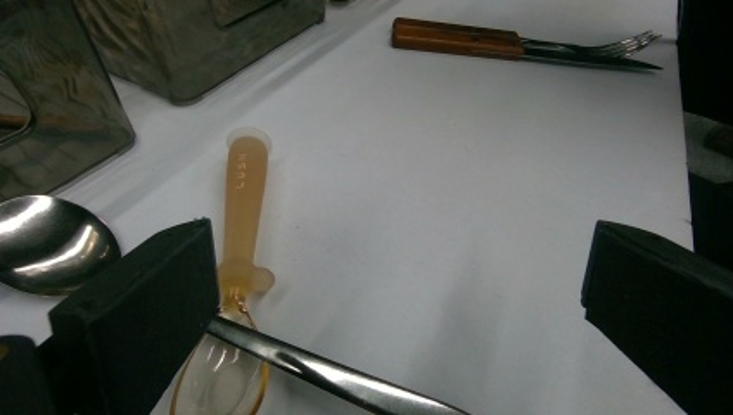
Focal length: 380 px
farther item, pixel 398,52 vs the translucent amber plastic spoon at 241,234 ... Pixel 398,52
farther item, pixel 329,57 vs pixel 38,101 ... Pixel 329,57
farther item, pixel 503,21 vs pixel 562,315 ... Pixel 503,21
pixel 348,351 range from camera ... 13cm
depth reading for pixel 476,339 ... 14cm
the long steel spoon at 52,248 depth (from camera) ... 14cm
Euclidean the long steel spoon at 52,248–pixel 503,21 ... 35cm
